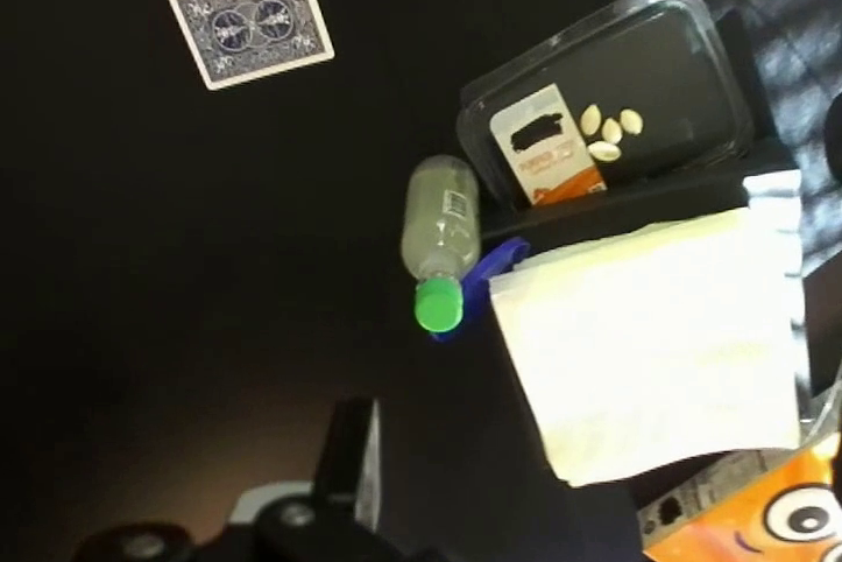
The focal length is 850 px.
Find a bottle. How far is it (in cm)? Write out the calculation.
Position in the image: (438, 243)
Edges: (401, 244), (479, 244)
Size in the image = 479 − 401 = 78 px
Physical size ≈ 4.5 cm
Distance = focal length × physical size ÷ size in the image = 850 × 4.5 ÷ 78 = 49.0 cm
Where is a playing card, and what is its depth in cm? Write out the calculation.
Position in the image: (246, 13)
Edges: (188, 43), (317, 5)
Size in the image = √((317 − 188)² + (43 − 5)²) = 134 px
Physical size ≈ 8.7 cm
Distance = focal length × physical size ÷ size in the image = 850 × 8.7 ÷ 134 = 55.2 cm
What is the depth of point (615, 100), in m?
0.555
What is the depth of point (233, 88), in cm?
56.3
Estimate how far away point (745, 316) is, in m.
0.543
